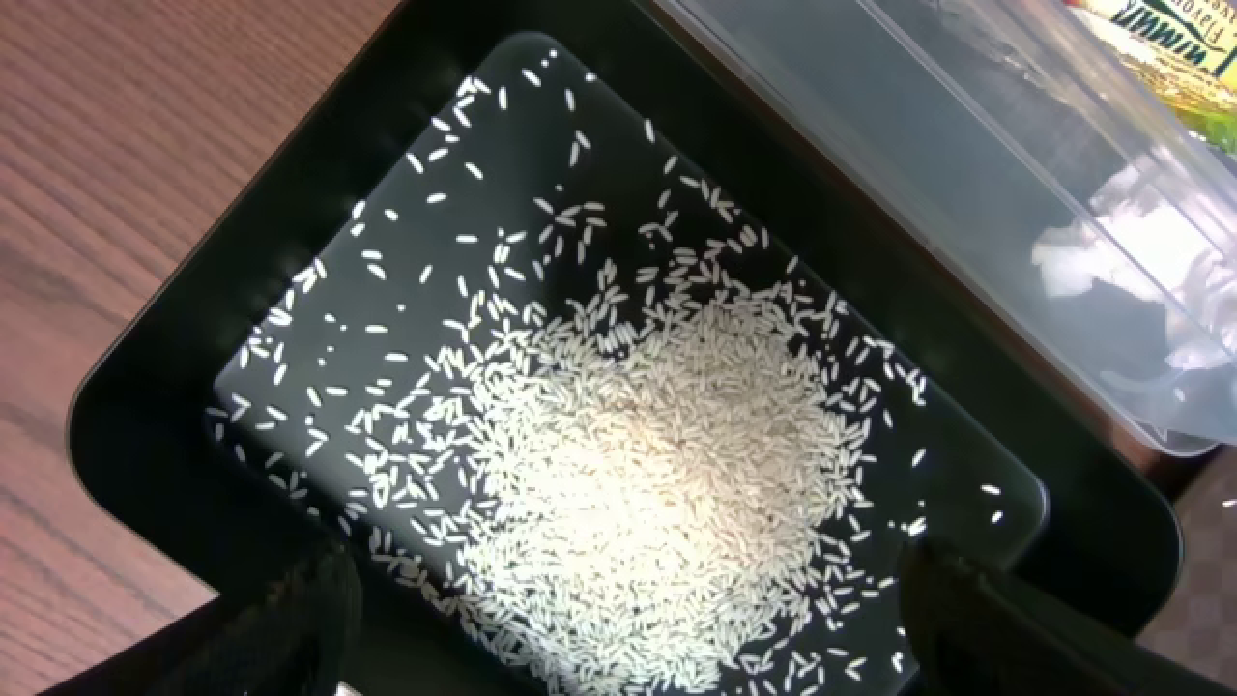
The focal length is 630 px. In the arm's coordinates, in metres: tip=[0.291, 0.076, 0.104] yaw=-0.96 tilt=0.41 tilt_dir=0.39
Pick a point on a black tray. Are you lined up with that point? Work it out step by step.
Black tray: pixel (161, 480)
Where the gripper would land: (588, 434)
Gap right in the image ≈ -0.130 m
Gap up in the image ≈ -0.014 m
Image right, in the arm's axes = (cos(yaw), sin(yaw)) = (cos(-0.96), sin(-0.96)) = (0.574, -0.819)
Image up, in the arm's axes = (-sin(yaw), cos(yaw)) = (0.819, 0.574)
Move = gap right × image right + gap up × image up = -0.130 × (0.574, -0.819) + (-0.014) × (0.819, 0.574) = (-0.086, 0.098) m
Target = tip + move = (0.291, 0.076) + (-0.086, 0.098) = (0.205, 0.174) m
Length of the move = √((-0.086)² + 0.098²) = 0.130 m
Lined up (within 0.02 m)? 0.130 ≥ 0.02, so no
